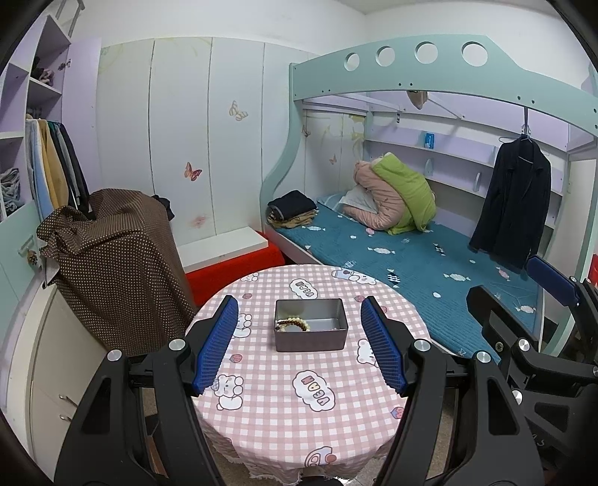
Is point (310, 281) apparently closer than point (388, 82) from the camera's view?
Yes

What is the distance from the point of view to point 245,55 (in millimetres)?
1178

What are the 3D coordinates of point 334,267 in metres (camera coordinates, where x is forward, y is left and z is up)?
(0.707, -0.109, -0.085)

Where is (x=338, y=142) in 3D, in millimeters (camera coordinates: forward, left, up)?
(1935, -349, 895)

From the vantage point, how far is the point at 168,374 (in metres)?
0.06

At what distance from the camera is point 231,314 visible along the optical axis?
0.370ft

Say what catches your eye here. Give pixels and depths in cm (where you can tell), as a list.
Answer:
- tin [293,325]: 50.1 cm
- wardrobe [81,118]

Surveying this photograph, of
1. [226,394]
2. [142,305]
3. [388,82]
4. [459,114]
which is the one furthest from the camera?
[459,114]

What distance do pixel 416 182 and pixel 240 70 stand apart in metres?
1.50

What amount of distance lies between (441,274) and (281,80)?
169.7 centimetres

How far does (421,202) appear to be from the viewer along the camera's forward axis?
1464 millimetres

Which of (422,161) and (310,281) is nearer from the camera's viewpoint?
(310,281)

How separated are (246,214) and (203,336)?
168.1 centimetres

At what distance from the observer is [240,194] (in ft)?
5.30

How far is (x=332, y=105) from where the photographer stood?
5.653ft

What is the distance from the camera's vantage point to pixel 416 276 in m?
1.11

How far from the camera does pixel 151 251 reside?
68.5 cm

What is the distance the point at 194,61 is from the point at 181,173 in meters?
0.78
